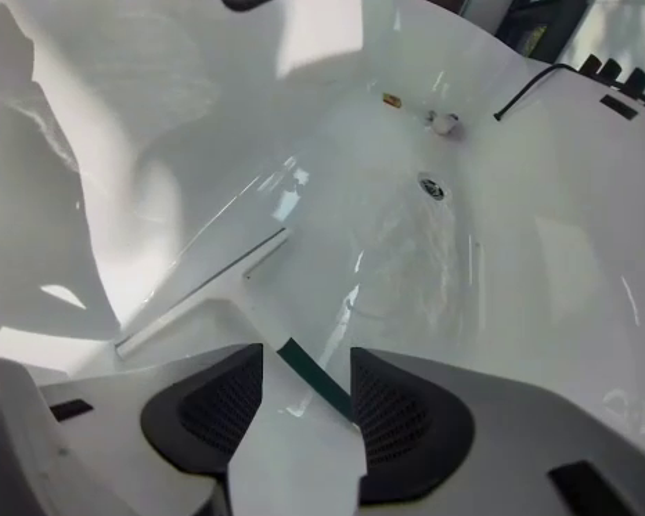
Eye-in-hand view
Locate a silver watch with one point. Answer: I can't spot any silver watch.
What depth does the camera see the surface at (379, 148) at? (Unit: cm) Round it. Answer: about 48cm
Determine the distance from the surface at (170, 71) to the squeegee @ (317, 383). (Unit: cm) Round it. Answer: about 37cm
